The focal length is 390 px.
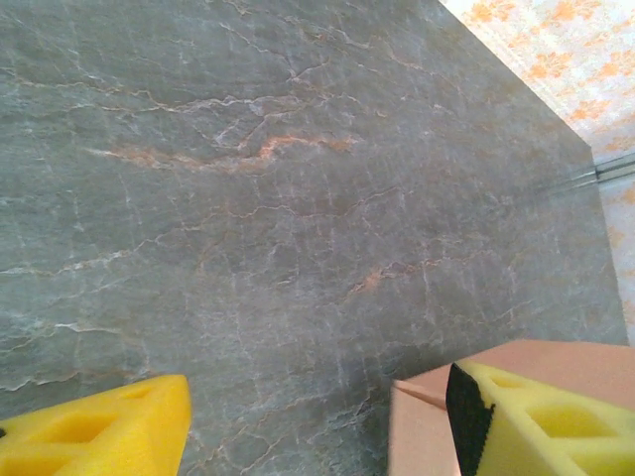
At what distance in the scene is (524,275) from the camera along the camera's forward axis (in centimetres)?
42.1

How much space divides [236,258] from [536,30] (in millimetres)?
489

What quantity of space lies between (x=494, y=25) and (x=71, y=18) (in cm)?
46.7

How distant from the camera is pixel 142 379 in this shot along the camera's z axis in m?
0.17

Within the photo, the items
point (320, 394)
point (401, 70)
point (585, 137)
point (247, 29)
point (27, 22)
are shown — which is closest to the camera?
point (27, 22)

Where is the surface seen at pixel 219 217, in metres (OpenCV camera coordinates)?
(-0.050, -0.012, 0.212)

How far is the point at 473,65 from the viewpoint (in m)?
0.46

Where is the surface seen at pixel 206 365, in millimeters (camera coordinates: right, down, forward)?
(-52, 62, 190)

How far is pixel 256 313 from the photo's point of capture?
0.697ft

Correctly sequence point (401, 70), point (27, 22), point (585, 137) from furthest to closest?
point (585, 137), point (401, 70), point (27, 22)

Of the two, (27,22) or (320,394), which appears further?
(320,394)

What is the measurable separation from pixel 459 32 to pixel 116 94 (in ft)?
1.37

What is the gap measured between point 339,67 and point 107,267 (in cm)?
22.6

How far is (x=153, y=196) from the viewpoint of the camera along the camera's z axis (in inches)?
7.55

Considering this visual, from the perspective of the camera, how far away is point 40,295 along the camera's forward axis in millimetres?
155

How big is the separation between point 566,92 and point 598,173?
27.2 cm

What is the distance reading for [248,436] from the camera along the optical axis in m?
0.20

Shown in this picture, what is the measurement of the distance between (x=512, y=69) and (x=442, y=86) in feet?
0.70

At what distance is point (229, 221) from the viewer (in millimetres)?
215

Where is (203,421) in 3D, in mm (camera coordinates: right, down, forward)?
(-51, 86, 183)

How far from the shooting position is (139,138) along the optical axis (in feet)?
0.64

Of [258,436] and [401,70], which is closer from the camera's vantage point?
[258,436]
